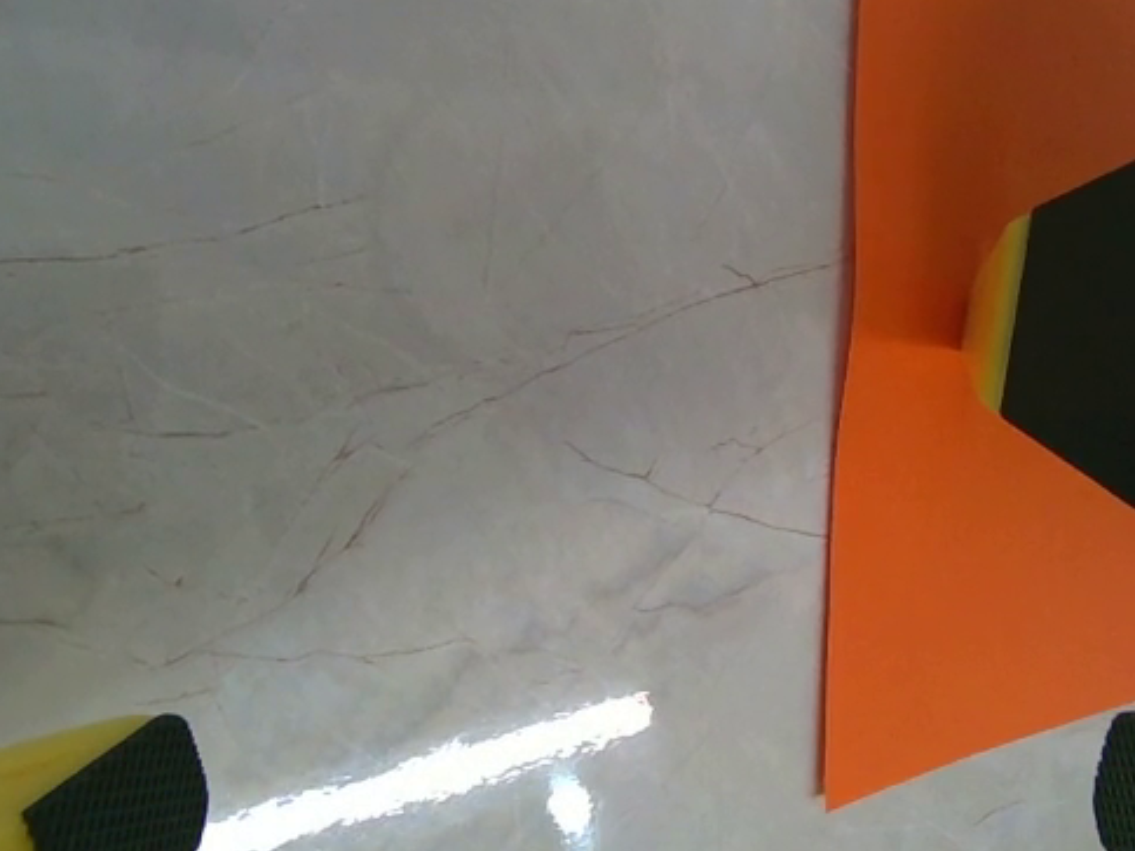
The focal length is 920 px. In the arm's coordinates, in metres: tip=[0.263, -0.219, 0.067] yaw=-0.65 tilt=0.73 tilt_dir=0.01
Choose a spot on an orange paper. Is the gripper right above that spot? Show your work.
Orange paper: at (1035, 52)
Spot straight below the gripper: (445, 646)
Offset right in the image ~ 0.136 m
Offset up in the image ~ 0.111 m
Image right, in the arm's axes = (cos(yaw), sin(yaw)) = (cos(-0.65), sin(-0.65)) = (0.796, -0.605)
Image up, in the arm's axes = (-sin(yaw), cos(yaw)) = (0.605, 0.796)
Move = offset right * image right + offset up * image up = 0.136 * (0.796, -0.605) + 0.111 * (0.605, 0.796) = (0.175, 0.006) m
Goal = tip + move = (0.263, -0.219) + (0.175, 0.006) = (0.438, -0.213) m
Length of the move = sqrt(0.175**2 + 0.006**2) = 0.175 m
Lined up (within 0.02 m)? 0.175 >= 0.02, so no
